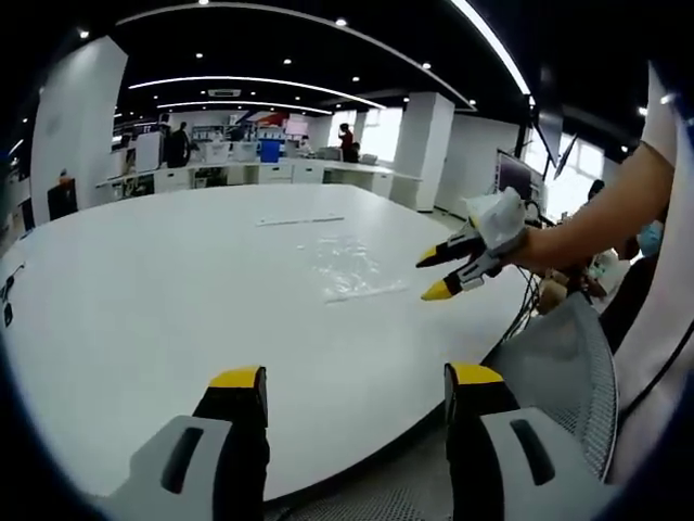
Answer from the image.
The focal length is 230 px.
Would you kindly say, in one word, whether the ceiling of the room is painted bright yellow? No
What's the straight distance from the thin strip near [300, 220] over to the table near [163, 293] in inches? Format: JSON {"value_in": 17.7}
Would you say point [275, 393] or point [262, 98] is farther from the camera? Format: JSON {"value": "point [262, 98]"}
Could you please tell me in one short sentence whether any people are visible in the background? Yes, there are people in the background.
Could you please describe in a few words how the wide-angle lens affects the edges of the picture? Curved distortion with dark corners
What depth does the camera see the table near [163, 293] at in inches? Format: JSON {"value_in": 10.8}
How far does the thin strip near [300, 220] lie from the point of view of this shot in inches? Format: JSON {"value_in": 26.0}
